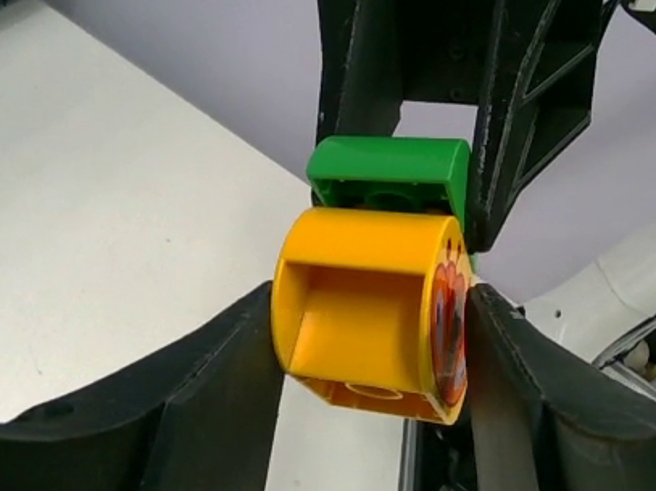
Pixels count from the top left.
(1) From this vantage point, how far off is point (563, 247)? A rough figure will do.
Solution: I'd say 82 centimetres.
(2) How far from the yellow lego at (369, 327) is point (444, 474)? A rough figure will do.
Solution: Straight line: 49 centimetres.
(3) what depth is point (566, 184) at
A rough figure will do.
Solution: Estimated at 76 centimetres.
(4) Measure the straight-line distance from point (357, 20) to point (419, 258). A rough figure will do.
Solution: Roughly 7 centimetres in a straight line.
